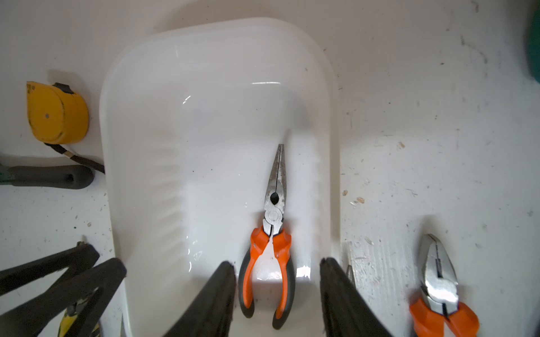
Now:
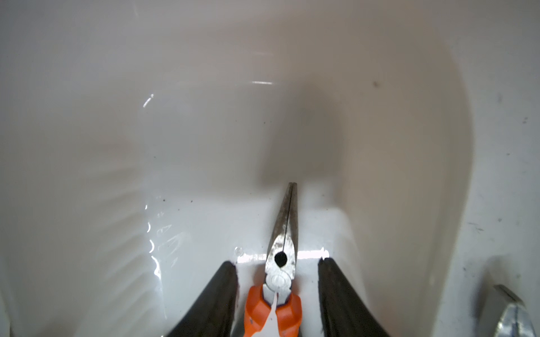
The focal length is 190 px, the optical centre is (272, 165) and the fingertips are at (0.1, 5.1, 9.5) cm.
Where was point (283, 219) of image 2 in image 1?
[275, 168]
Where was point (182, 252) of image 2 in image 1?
[206, 210]
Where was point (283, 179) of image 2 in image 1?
[272, 145]
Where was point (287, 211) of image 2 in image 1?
[278, 163]
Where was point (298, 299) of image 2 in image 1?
[289, 235]
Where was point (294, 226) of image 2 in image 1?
[283, 173]
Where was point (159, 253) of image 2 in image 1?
[190, 212]
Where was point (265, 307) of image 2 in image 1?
[264, 236]
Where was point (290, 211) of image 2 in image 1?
[280, 163]
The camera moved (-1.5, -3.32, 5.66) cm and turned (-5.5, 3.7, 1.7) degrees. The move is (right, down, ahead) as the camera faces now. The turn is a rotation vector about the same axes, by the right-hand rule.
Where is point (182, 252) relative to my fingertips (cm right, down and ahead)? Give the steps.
In image 1: (206, 210)
Lens distortion: small
Without the rotation = (206, 210) rotated by (5.5, -3.7, -1.7) degrees = (194, 194)
Shift in y = 194 − 252 = -58 px
Pixels from centre = 194 − 165 = 29 px
Depth = (focal length × move down − pixels from centre × move ahead) / shift = (190 × (-3.32) − 29 × 5.66) / (-58) = (-630.8 − 164.14) / (-58) = -794.94 / (-58) = 13.7 cm
Right of the camera ≈ -6.5 cm
Down from the camera ≈ 5.9 cm
From the fingertips = (right, down, depth) − fingertips = (-6.5, 5.9, 13.7) − (0.1, 5.1, 9.5) = (-6.6, 0.8, 4.2) cm
Between the fingers? no
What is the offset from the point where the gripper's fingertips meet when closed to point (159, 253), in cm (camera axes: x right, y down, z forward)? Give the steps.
In image 1: (190, 212)
Lens distortion: small
Without the rotation = (190, 212) rotated by (5.5, -3.7, -1.7) degrees = (178, 197)
Shift in y = 197 − 253 = -56 px
Pixels from centre = 197 − 165 = 32 px
Depth = (focal length × move down − pixels from centre × move ahead) / shift = (190 × (-3.32) − 32 × 5.66) / (-56) = (-630.8 − 181.12) / (-56) = -811.92 / (-56) = 14.5 cm
Right of the camera ≈ -8.7 cm
Down from the camera ≈ 6.3 cm
From the fingertips = (right, down, depth) − fingertips = (-8.7, 6.3, 14.5) − (0.1, 5.1, 9.5) = (-8.8, 1.2, 5.0) cm
Between the fingers? no
